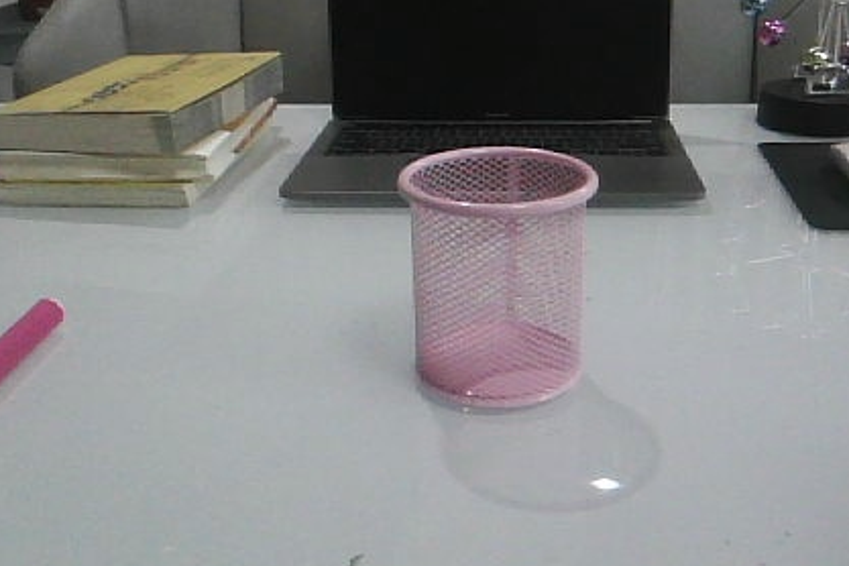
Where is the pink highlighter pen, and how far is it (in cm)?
(47, 312), 52.0 cm
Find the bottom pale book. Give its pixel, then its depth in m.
(7, 192), 0.713 m
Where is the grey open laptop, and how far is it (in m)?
(522, 13), 0.873 m
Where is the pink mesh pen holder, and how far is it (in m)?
(499, 233), 0.419 m
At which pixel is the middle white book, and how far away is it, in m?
(210, 155), 0.719 m
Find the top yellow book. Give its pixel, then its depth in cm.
(86, 102), 75.8 cm
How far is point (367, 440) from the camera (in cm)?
44.0
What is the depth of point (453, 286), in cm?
43.4
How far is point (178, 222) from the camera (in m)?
0.70
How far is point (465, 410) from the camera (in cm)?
45.4
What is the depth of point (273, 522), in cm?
38.4
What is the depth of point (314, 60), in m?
1.24
